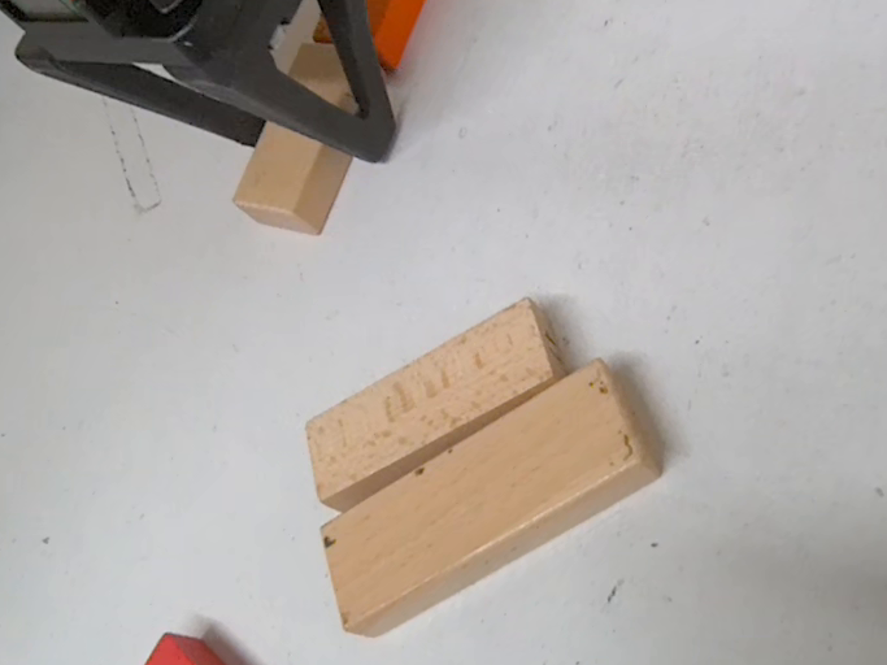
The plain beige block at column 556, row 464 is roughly 32 mm across.
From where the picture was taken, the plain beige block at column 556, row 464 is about 219 mm away.
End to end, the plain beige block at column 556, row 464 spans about 90 mm.
